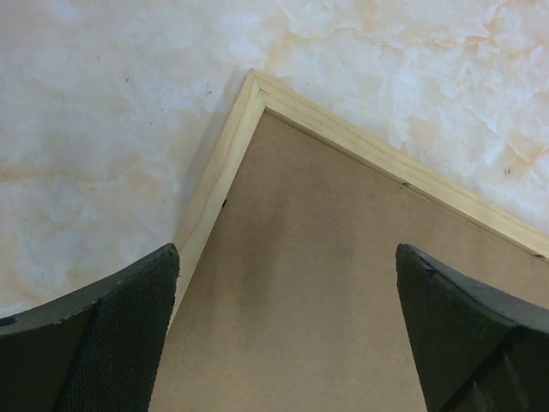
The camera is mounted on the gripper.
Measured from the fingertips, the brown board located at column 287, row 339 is 0.08 m away.
